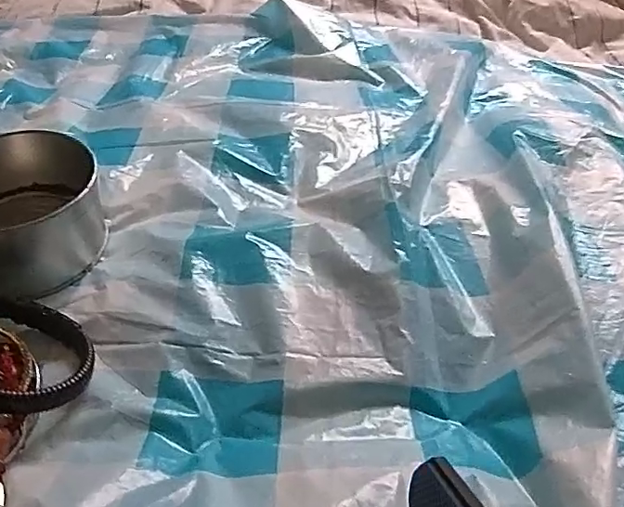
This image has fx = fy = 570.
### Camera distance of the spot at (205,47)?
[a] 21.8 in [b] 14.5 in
[a] 21.8 in

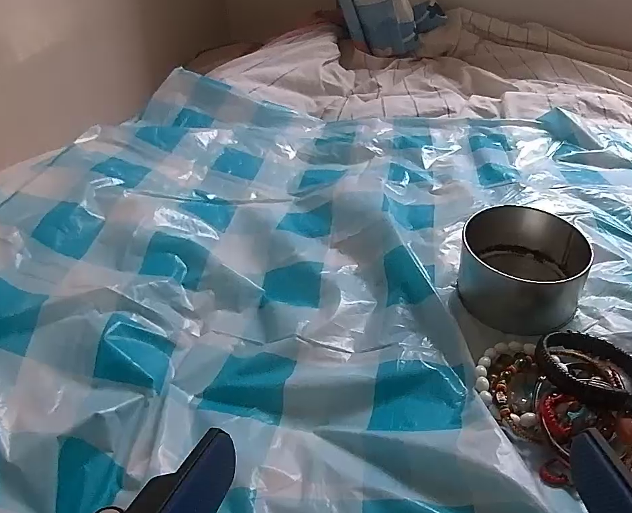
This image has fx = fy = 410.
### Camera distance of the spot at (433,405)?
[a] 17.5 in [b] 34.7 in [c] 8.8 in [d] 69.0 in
[c] 8.8 in

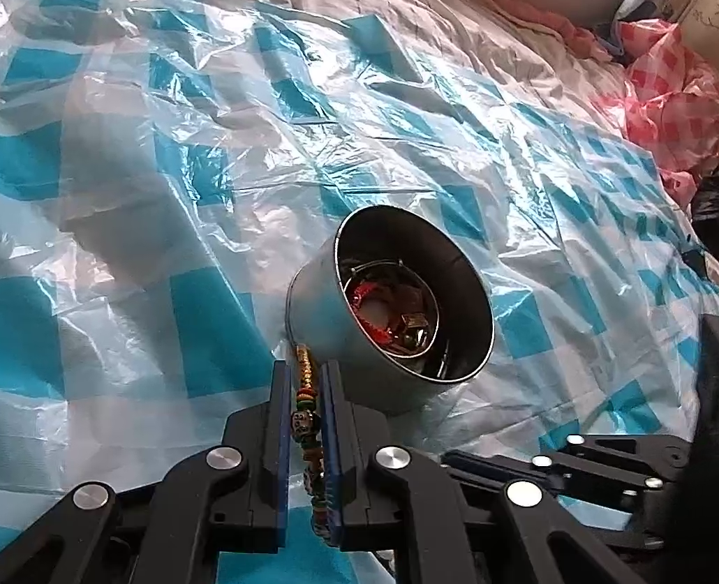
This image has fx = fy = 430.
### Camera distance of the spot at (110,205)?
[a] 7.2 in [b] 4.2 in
[a] 7.2 in

